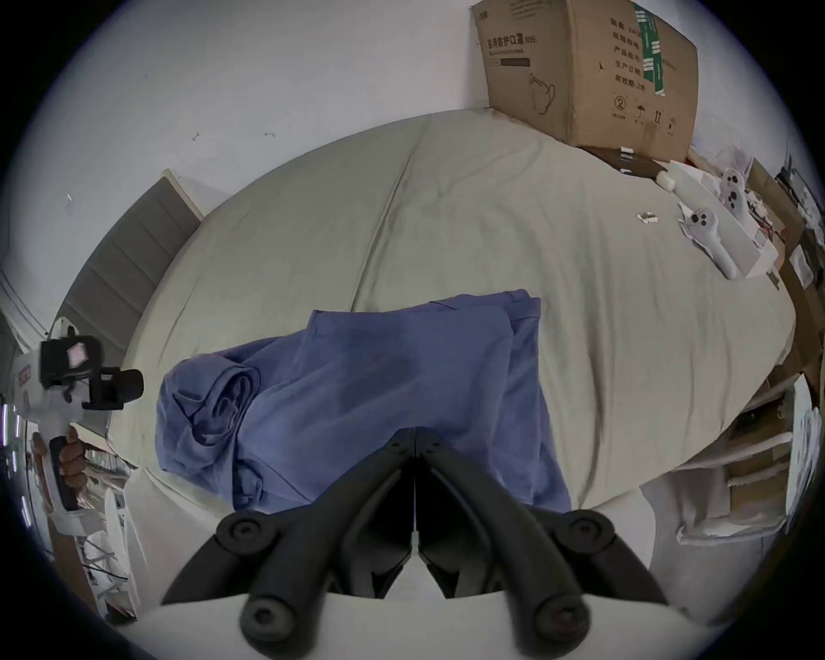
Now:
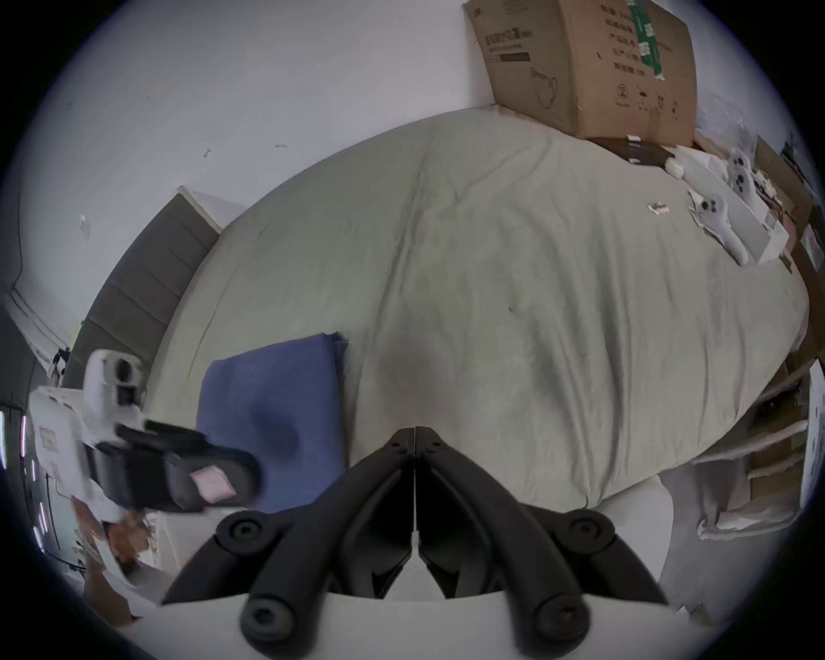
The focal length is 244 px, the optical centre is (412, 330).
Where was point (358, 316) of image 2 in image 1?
[331, 309]
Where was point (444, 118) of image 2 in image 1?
[436, 118]
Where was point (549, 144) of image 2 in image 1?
[540, 148]
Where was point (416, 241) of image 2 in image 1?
[395, 236]
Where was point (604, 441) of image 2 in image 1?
[584, 450]
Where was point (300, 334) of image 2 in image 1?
[270, 326]
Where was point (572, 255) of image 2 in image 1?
[555, 258]
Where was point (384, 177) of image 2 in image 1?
[369, 171]
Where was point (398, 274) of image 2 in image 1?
[374, 268]
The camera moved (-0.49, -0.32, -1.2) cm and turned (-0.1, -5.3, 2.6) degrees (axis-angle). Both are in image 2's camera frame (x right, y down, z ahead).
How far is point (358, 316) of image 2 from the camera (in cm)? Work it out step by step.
Match in image 1: (331, 309)
Lens distortion: small
Corrected for the turn = (331, 309) rotated by (0.1, 5.3, -2.6) degrees = (355, 312)
Shift in y = 312 - 316 = -4 px, too small to triangulate
Depth by eye ≈ 27.5 cm
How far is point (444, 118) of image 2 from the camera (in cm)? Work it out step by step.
Match in image 1: (436, 118)
Lens distortion: too large to triangulate
Depth by eye ≈ 66.3 cm
